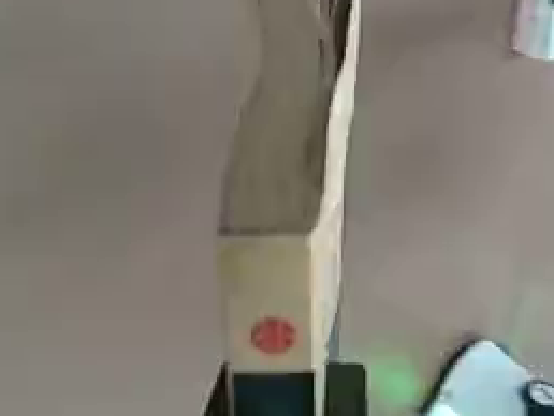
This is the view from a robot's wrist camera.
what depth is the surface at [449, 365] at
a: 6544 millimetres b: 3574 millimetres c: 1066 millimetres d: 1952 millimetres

c: 1066 millimetres

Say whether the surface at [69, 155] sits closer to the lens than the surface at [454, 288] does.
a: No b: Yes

b: Yes

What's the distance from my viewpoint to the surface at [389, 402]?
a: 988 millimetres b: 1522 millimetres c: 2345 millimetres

a: 988 millimetres

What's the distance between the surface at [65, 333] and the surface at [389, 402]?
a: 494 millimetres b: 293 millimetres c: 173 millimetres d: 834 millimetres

a: 494 millimetres

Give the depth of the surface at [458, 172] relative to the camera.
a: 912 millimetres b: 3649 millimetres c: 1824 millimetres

a: 912 millimetres

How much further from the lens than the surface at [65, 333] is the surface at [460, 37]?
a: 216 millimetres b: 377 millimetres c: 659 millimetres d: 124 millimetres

a: 216 millimetres

